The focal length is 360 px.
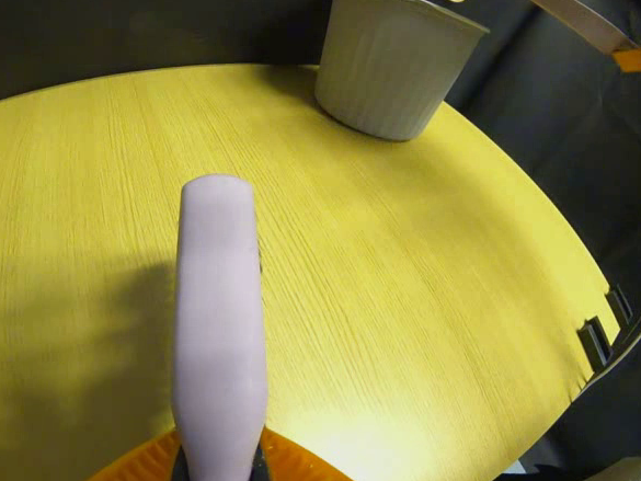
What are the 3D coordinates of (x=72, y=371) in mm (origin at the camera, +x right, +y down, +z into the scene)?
(-159, 99, 174)

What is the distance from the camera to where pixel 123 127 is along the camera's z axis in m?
0.34

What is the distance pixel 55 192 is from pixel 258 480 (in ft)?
1.04

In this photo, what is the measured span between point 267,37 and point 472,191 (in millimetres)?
399

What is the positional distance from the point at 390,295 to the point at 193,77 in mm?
430

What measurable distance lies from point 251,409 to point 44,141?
1.281ft

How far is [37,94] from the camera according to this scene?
13.34 inches

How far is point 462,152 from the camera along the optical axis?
53.7 cm

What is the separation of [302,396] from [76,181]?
296mm

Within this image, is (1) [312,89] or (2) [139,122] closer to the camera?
(2) [139,122]

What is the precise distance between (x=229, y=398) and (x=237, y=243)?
0.07 meters

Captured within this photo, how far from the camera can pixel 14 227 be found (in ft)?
0.72

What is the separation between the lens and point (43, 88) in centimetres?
34.4

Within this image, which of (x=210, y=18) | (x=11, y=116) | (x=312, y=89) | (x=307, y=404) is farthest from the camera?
(x=312, y=89)

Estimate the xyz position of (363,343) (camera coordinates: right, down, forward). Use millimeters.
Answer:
(37, 90, 267)

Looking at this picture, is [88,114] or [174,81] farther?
[174,81]

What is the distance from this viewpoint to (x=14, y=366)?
6.18 inches

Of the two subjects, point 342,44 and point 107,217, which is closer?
point 107,217

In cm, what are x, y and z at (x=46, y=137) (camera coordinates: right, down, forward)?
(-29.7, -14.8, 29.4)

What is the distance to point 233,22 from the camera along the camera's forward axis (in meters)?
0.42

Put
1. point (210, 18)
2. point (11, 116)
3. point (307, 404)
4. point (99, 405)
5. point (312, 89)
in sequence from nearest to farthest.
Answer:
point (99, 405) → point (307, 404) → point (11, 116) → point (210, 18) → point (312, 89)

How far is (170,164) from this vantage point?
318 millimetres

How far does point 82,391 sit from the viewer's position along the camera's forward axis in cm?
16.8
